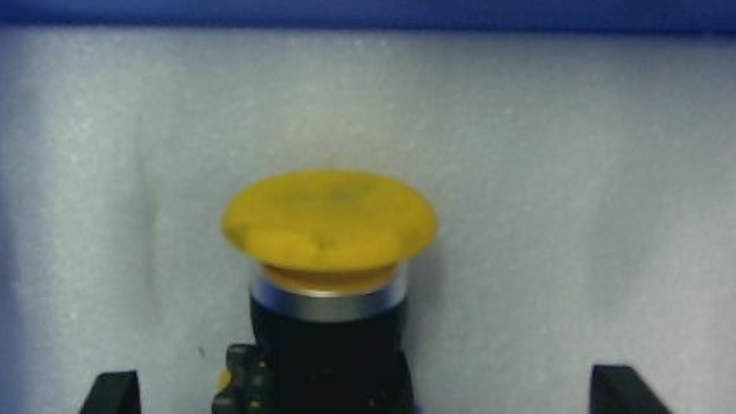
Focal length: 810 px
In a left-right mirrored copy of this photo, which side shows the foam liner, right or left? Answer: left
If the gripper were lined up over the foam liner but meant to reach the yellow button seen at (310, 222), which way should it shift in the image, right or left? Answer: left
